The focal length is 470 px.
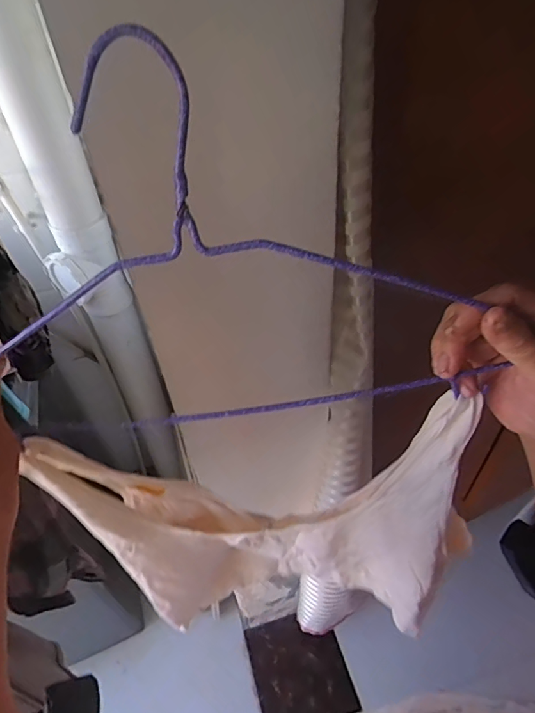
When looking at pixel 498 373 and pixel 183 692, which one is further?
pixel 183 692

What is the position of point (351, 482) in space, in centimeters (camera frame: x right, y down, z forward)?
(14.2, 21.4, 79.9)

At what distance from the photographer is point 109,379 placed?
1.362 meters

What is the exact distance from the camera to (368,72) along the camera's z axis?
0.478 metres

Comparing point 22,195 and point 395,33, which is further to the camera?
point 22,195

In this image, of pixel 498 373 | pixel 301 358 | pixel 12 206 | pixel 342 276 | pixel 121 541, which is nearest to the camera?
pixel 498 373

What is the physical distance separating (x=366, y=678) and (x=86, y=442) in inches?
42.04

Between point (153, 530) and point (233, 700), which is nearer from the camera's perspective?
point (153, 530)

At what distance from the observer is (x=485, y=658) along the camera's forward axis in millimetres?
1255

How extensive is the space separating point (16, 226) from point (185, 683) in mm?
1238

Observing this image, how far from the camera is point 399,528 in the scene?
1.407ft

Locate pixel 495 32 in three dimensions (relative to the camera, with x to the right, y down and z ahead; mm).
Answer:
(140, -198, 288)

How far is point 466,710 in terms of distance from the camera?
343mm

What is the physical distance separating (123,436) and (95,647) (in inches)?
23.05

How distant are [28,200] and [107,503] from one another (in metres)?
0.858

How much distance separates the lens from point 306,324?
66.1 centimetres

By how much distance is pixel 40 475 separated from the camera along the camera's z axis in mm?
345

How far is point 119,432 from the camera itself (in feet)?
4.902

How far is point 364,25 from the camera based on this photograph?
45.8 cm

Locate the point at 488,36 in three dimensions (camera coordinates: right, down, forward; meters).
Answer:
(0.141, -0.204, 0.300)

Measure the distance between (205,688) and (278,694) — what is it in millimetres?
199

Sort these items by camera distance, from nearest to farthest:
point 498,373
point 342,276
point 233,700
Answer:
point 498,373
point 342,276
point 233,700

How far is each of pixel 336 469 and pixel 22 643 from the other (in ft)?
1.688
